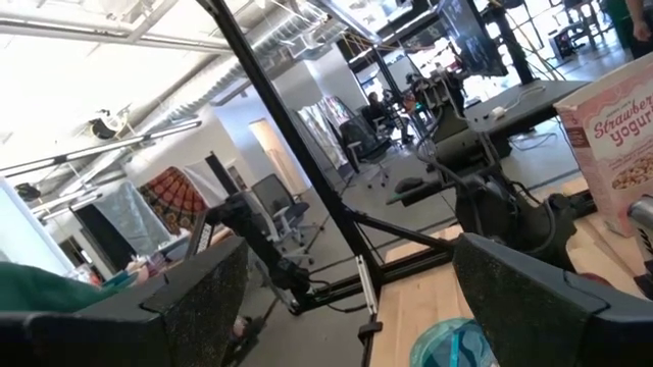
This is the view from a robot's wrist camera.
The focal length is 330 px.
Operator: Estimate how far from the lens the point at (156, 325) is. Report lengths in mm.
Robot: About 58 mm
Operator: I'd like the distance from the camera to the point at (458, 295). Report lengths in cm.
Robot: About 70.5 cm
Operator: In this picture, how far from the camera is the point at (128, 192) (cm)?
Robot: About 319.8 cm
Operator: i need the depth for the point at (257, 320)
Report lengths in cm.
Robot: About 304.4 cm
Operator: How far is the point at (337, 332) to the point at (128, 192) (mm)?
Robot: About 2403 mm
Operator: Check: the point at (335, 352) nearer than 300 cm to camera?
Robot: Yep
